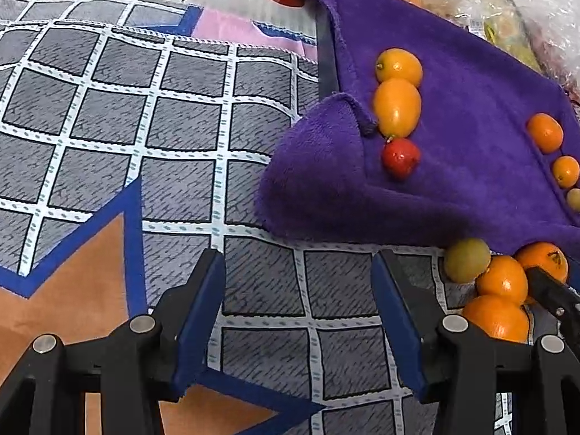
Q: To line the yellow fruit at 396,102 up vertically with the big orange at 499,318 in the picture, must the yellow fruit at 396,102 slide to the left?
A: No
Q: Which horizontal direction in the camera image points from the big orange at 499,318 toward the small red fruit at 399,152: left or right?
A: Left
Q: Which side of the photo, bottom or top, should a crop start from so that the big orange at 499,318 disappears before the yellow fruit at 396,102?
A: Bottom
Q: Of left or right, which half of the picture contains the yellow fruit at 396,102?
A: Right
